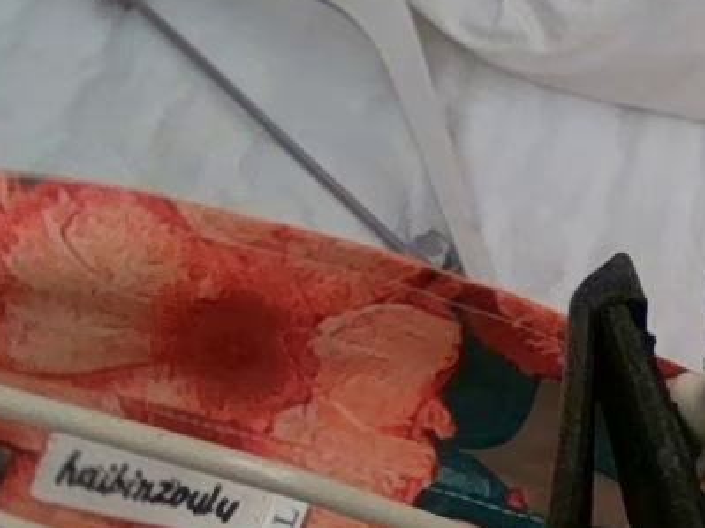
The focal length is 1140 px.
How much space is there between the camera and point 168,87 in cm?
87.4

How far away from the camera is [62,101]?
33.99 inches

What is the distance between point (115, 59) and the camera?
2.912 feet

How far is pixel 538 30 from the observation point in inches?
32.70

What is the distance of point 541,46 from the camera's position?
2.727 ft

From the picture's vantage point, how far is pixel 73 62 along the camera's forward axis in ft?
2.899

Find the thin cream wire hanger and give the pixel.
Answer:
(2,412)

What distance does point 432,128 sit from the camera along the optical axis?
0.809 m
